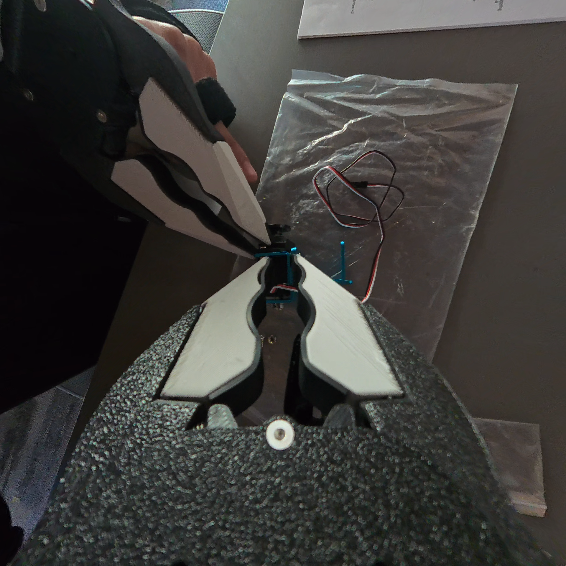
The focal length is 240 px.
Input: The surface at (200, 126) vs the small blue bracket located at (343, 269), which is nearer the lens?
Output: That would be the surface at (200, 126).
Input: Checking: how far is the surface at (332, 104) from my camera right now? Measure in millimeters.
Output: Maybe 207 millimeters.
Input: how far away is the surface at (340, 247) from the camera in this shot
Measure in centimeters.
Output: The camera is 20 centimeters from the surface at (340, 247).
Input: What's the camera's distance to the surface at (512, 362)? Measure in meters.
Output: I'd estimate 0.17 meters.
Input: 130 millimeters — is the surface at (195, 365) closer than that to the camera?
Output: yep
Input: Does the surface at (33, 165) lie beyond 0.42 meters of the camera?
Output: nope
